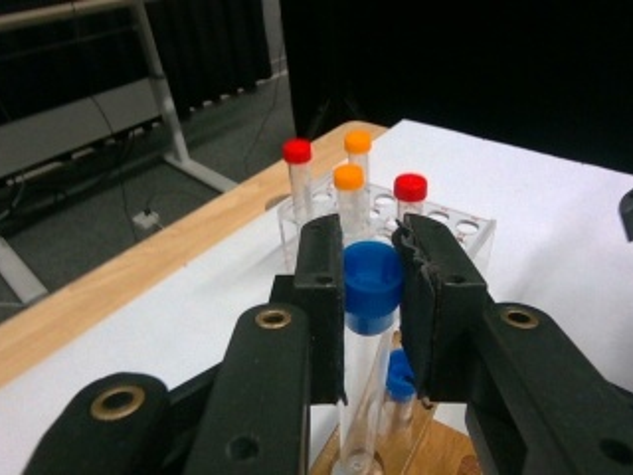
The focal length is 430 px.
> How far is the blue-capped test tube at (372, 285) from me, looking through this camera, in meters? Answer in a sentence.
The blue-capped test tube at (372, 285) sits 0.091 m from the camera.
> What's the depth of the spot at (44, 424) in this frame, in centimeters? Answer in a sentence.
Looking through the camera, the spot at (44, 424) is about 29.6 cm away.
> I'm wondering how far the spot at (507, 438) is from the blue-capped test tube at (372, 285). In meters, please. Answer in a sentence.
The actual distance between the blue-capped test tube at (372, 285) and the spot at (507, 438) is close to 0.037 m.
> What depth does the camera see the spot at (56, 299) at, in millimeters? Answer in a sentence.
The spot at (56, 299) has a depth from the camera of 424 mm.
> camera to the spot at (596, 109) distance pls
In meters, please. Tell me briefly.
The spot at (596, 109) sits 0.822 m from the camera.
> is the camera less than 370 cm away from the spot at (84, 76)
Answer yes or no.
yes
